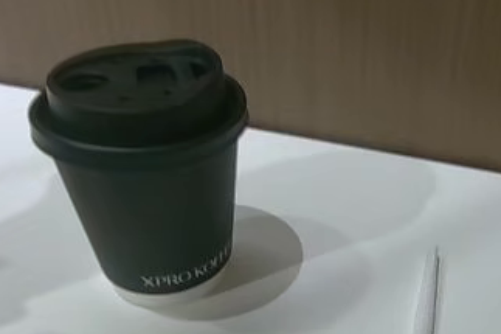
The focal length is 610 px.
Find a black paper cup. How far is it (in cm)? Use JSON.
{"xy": [138, 123], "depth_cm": 22.8}
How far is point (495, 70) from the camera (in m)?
0.373
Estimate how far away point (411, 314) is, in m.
0.308
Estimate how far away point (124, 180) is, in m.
0.236
